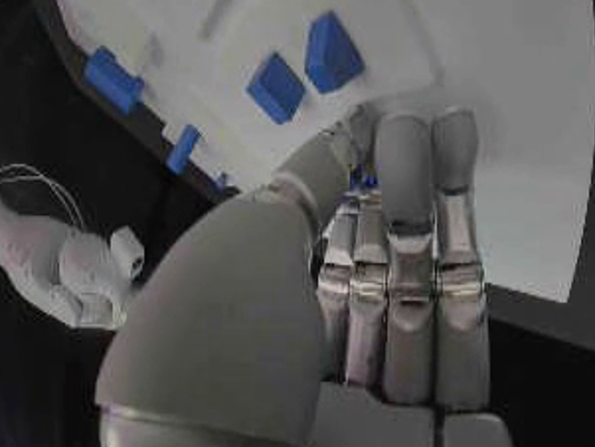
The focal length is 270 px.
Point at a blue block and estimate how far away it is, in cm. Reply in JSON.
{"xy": [335, 60], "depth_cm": 7.7}
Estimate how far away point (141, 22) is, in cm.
14.8
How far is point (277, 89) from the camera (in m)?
0.106
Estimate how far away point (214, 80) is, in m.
0.167
